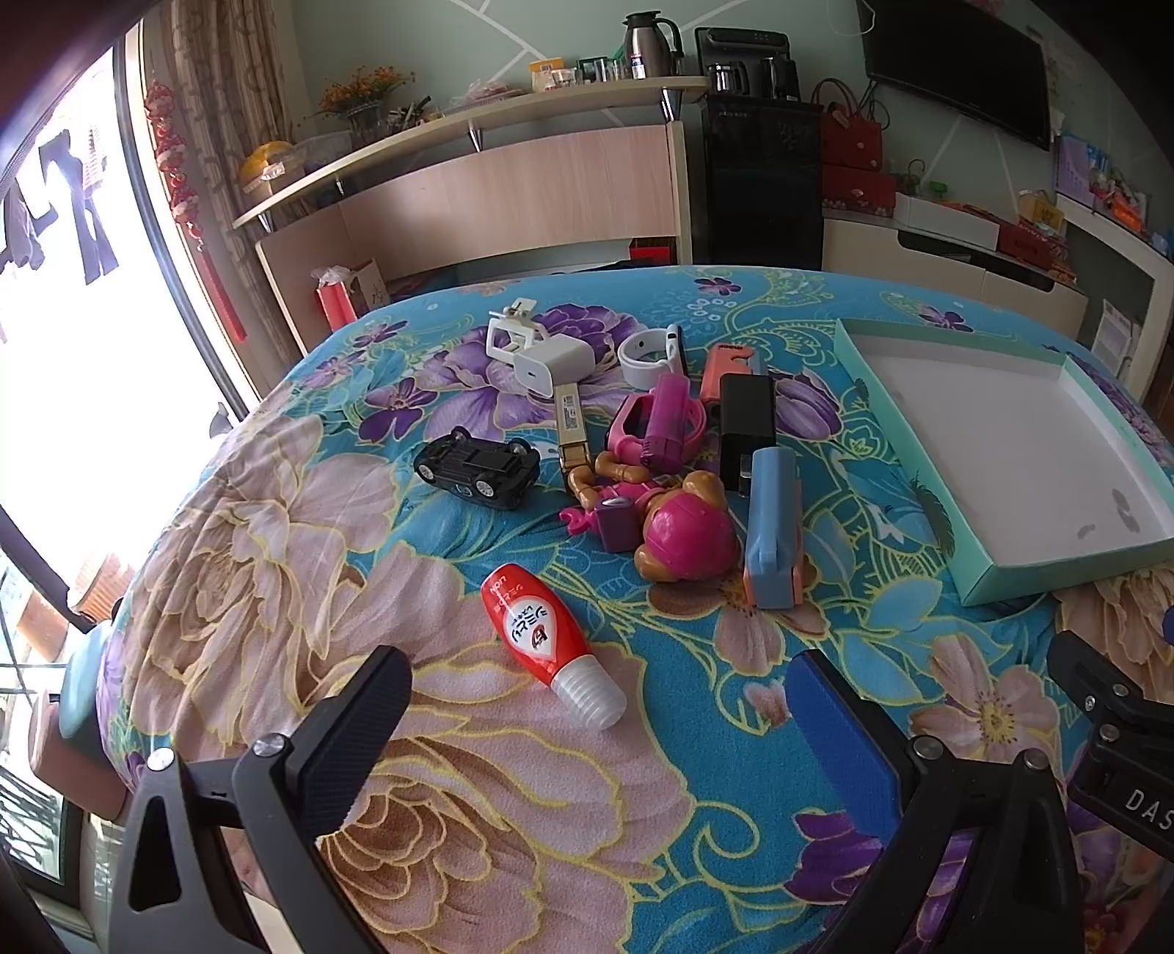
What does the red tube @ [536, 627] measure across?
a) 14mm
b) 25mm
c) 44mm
b) 25mm
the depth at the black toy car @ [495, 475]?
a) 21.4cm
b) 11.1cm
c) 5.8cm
a) 21.4cm
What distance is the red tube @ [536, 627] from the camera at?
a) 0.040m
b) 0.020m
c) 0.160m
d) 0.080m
c) 0.160m
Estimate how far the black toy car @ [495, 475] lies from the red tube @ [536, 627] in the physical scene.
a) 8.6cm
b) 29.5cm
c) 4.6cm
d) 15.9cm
a) 8.6cm
